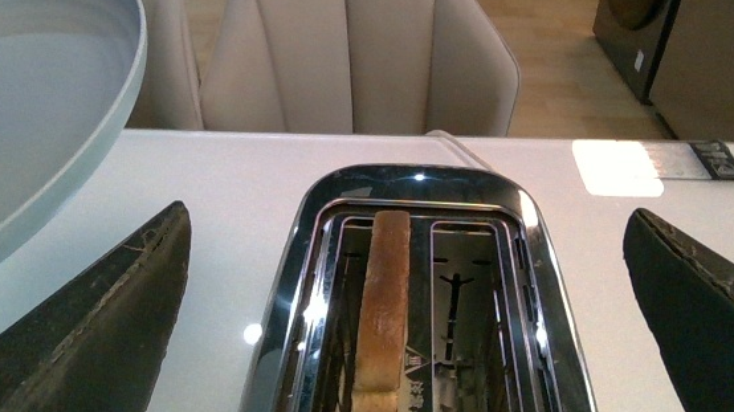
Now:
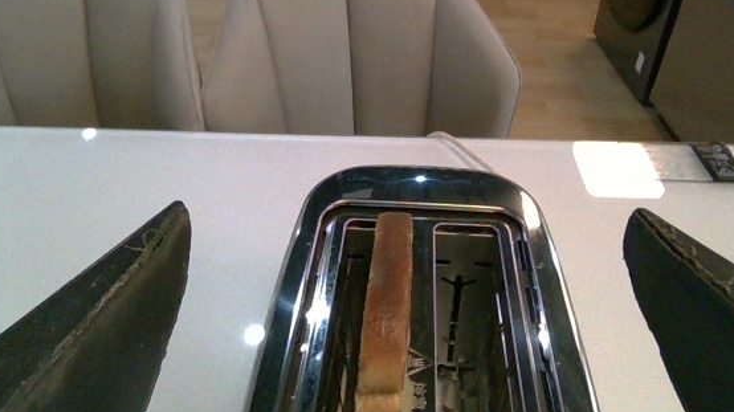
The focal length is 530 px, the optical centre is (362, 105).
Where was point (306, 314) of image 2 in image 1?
[304, 313]
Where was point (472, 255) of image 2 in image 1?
[470, 253]
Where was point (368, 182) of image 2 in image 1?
[367, 180]
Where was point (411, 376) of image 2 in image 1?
[408, 375]
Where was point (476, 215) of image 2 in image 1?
[474, 213]
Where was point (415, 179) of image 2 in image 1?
[413, 177]
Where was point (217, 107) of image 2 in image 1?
[216, 106]
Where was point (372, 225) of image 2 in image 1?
[370, 224]
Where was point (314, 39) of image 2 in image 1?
[313, 37]
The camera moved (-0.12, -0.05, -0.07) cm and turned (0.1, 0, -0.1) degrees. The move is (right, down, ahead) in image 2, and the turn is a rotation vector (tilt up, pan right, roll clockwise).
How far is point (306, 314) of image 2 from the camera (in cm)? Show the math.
Match in image 1: (304, 313)
Lens distortion: small
Corrected for the turn = (304, 313) rotated by (-0.1, 0, 0.1) degrees = (304, 314)
Parallax in x = 304 - 306 = -2 px, too small to triangulate
Depth: about 26.2 cm
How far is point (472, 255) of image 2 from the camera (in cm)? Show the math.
Match in image 1: (470, 253)
Lens distortion: small
Corrected for the turn = (470, 253) rotated by (-0.1, 0, 0.1) degrees = (470, 254)
Parallax in x = 470 - 472 = -2 px, too small to triangulate
Depth: about 31.3 cm
